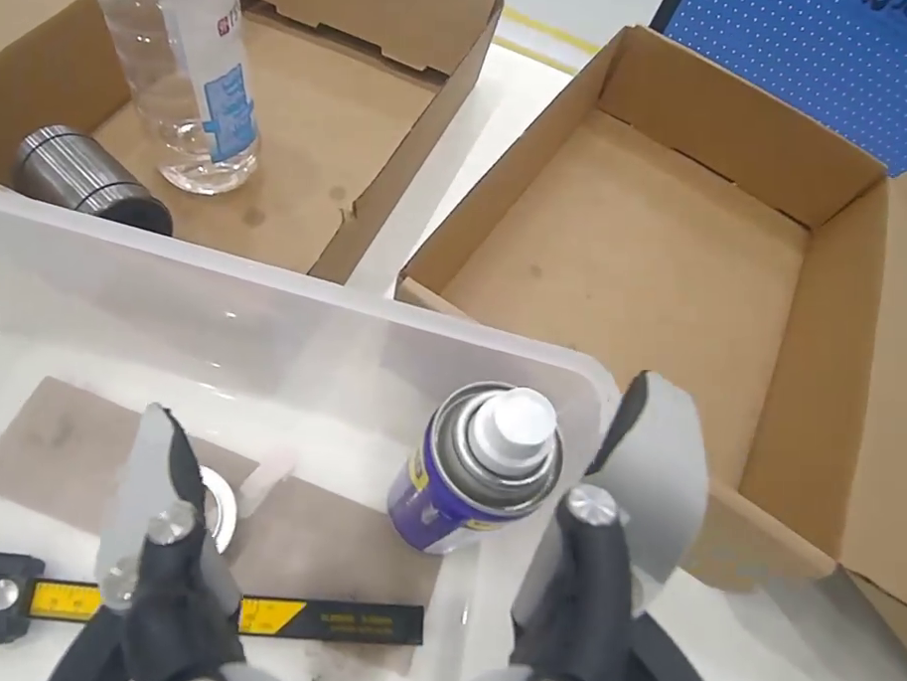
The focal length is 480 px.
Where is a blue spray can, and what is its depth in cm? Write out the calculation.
Pixel: (480, 477)
Endpoints: (444, 401), (500, 527)
Size in the image = sqrt((500 - 444)^2 + (527 - 401)^2) = 138 px
Actual size ≈ 4.1 cm
Depth = focal length * actual size / size in the image = 480 * 4.1 / 138 = 14.3 cm
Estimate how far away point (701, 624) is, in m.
0.23
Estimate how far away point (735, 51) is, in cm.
161.3
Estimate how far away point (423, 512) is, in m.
0.17
